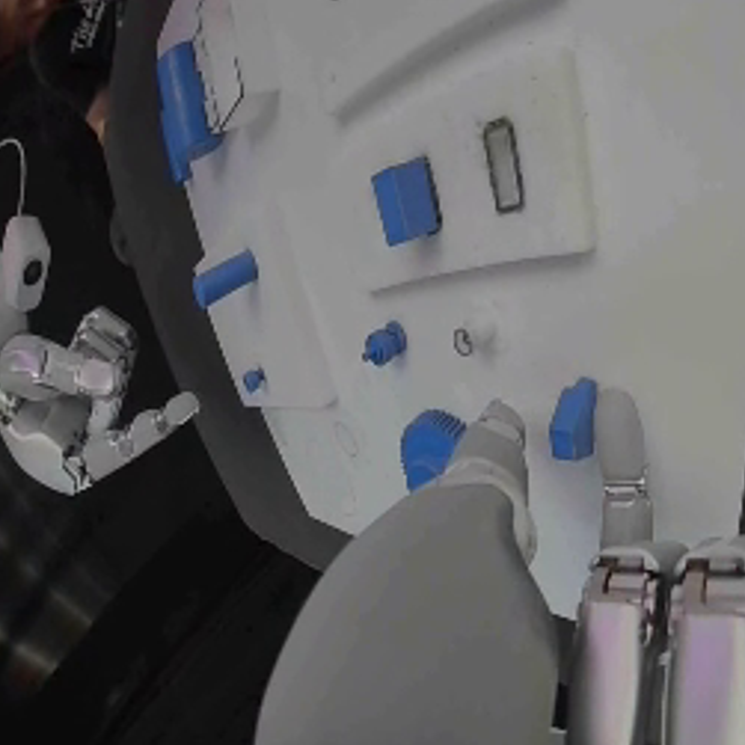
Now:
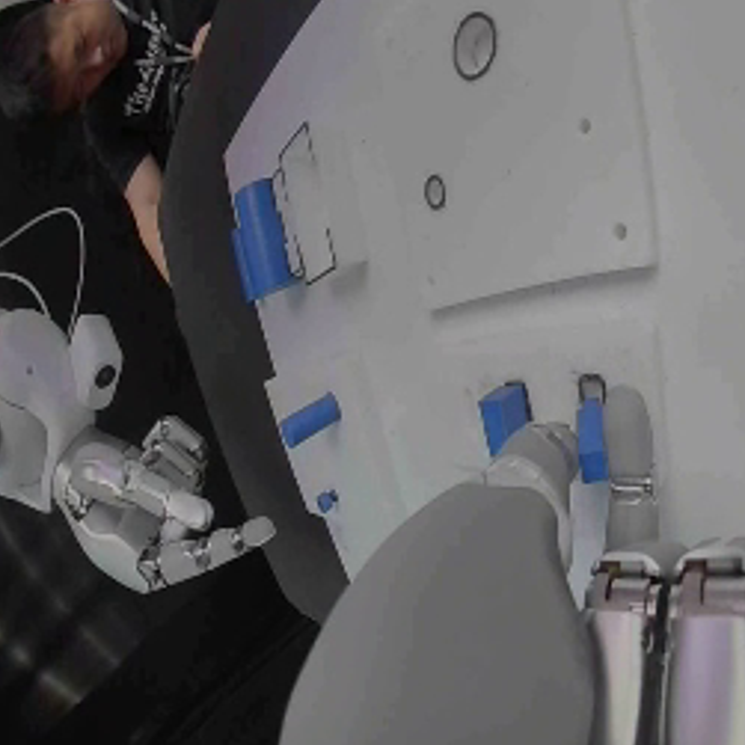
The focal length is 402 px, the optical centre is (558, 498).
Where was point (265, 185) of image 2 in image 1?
[186, 49]
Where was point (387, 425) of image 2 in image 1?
[304, 273]
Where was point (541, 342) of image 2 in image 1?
[443, 101]
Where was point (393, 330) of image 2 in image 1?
[304, 157]
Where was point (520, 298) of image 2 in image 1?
[424, 68]
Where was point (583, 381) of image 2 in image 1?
[489, 132]
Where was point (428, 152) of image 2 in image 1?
out of view
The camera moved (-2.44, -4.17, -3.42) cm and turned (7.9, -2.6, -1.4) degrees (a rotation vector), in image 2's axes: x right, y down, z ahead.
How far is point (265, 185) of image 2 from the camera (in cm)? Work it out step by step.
Same point in image 1: (186, 49)
Lens distortion: too large to triangulate
Estimated depth ~ 18.5 cm
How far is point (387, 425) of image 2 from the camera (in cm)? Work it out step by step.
Same point in image 1: (304, 273)
Lens distortion: too large to triangulate
Estimated depth ~ 24.2 cm
